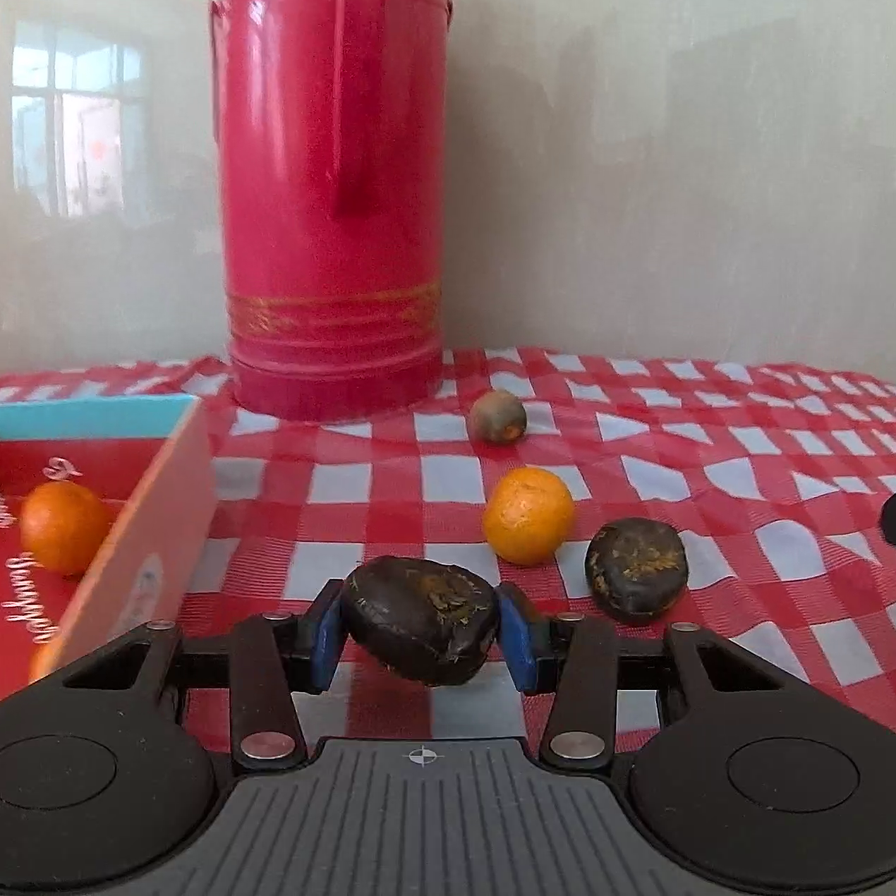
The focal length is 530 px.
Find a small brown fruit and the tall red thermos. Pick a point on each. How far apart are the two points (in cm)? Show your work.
Small brown fruit: pixel (497, 415), depth ≈ 28.7 cm
Tall red thermos: pixel (333, 191), depth ≈ 24.0 cm
Offset across the image ≈ 14.2 cm
Depth offset = 28.7 − 24.0 = 4.7 cm
Total distance = √(offset across the image² + depth offset²) = √(14.2² + 4.7²) = 15.0 cm
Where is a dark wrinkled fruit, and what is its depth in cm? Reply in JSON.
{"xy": [420, 616], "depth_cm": 12.1}
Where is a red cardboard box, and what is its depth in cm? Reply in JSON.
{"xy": [154, 515], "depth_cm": 16.3}
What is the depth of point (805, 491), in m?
0.25
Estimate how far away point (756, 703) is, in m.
0.06
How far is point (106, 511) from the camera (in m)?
0.20
